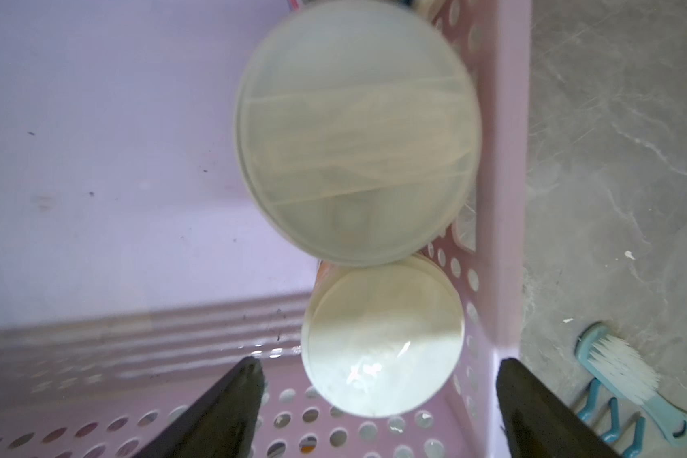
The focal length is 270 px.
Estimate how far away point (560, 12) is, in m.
0.17
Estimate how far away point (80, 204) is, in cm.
14.7
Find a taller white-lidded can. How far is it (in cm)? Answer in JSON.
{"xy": [357, 140], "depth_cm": 8.1}
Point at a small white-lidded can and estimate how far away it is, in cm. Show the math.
Position in the image: (382, 342)
Endpoints: (301, 348), (464, 327)
Apparent span = sqrt((464 - 301)^2 + (348 - 327)^2) = 164 px
Physical span ≈ 6.5 cm
Distance from the camera = focal length * physical span / apparent span = 270 * 6.5 / 164 = 10.7 cm
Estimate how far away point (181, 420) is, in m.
0.07
